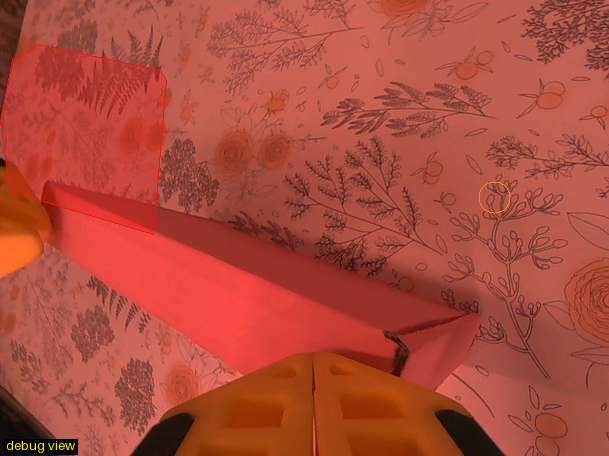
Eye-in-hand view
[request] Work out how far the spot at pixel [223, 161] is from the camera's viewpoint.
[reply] Around 0.310 m.
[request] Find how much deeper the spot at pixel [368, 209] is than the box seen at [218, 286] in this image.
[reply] Around 0.119 m.
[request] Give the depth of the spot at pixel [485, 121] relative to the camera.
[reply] Around 0.207 m.
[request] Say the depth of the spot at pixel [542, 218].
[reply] Around 0.187 m.
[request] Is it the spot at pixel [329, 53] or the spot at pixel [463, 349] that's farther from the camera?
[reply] The spot at pixel [329, 53].
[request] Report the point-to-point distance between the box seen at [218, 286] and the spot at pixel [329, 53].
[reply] Around 0.214 m.
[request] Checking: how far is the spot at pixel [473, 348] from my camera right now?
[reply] Around 0.195 m.
